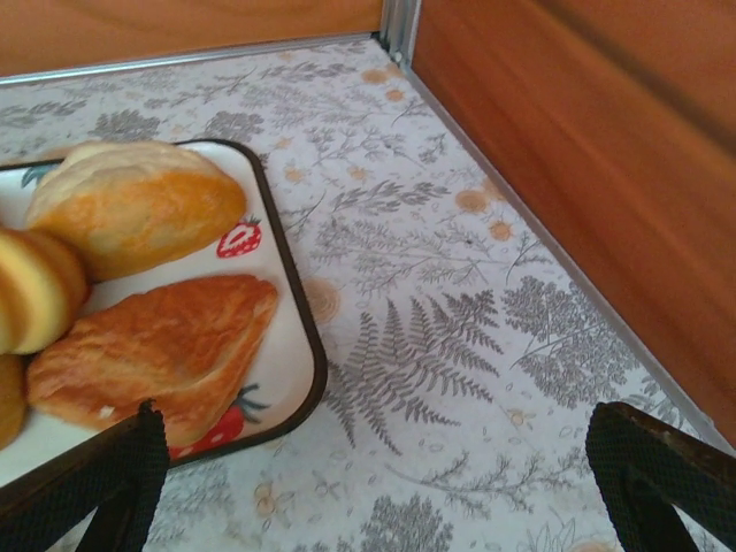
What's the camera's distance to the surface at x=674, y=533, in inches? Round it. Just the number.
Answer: 3
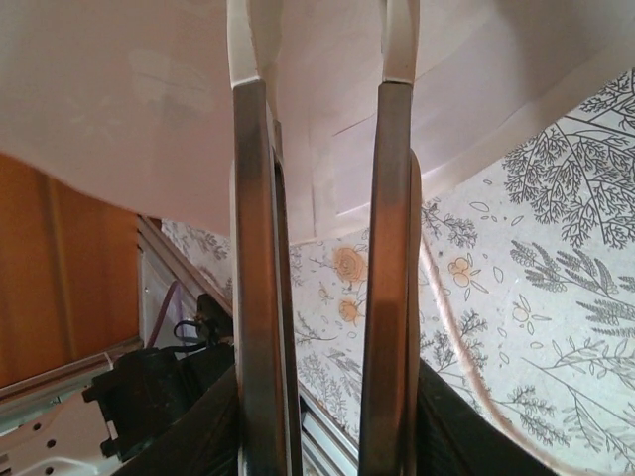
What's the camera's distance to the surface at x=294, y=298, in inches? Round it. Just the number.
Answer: 14
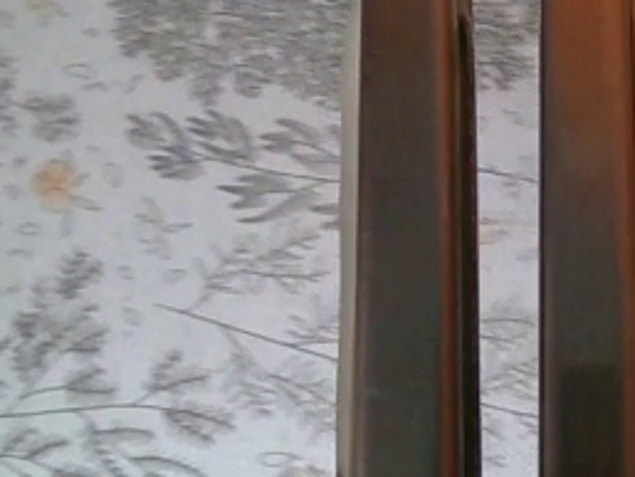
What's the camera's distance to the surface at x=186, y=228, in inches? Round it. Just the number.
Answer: 13
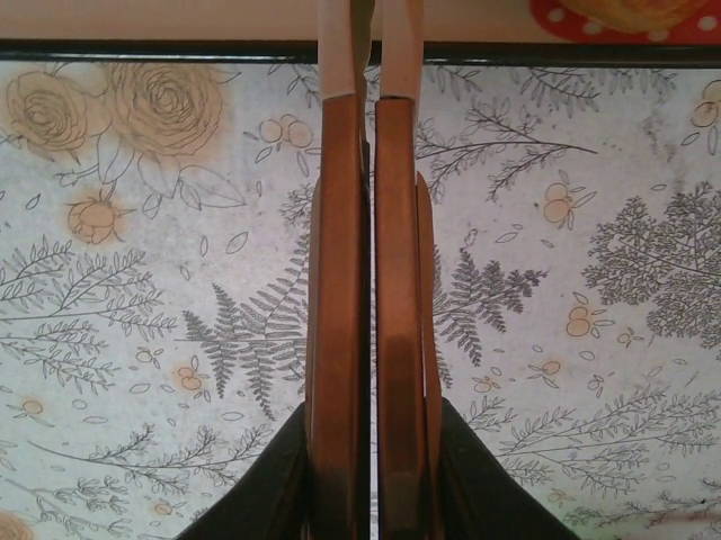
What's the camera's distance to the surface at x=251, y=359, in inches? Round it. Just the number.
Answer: 8
